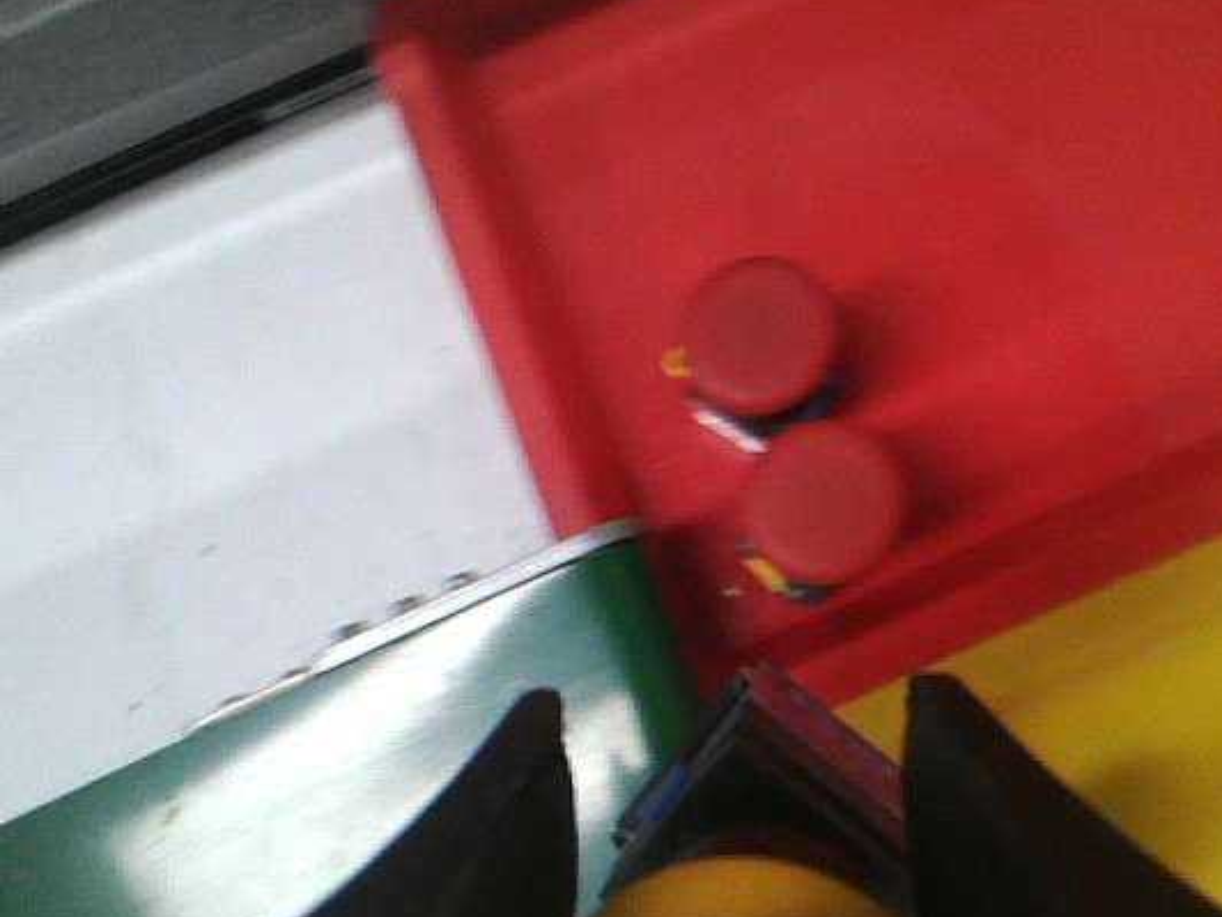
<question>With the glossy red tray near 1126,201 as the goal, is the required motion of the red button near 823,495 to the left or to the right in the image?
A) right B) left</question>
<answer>A) right</answer>
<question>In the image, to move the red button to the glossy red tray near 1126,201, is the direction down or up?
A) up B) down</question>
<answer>A) up</answer>
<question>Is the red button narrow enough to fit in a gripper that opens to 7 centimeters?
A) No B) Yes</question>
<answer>B) Yes</answer>
